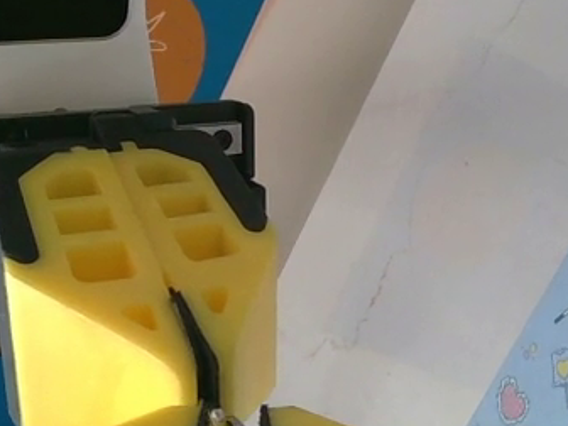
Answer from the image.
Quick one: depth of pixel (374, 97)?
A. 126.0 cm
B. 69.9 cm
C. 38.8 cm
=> B
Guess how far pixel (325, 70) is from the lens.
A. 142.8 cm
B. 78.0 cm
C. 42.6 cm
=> B
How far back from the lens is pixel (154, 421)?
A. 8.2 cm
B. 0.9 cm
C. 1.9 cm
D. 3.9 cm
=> A
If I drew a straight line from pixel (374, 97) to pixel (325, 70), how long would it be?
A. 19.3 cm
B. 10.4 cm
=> B
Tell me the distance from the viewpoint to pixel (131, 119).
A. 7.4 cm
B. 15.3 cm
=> B
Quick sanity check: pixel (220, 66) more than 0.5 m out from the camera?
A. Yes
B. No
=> A
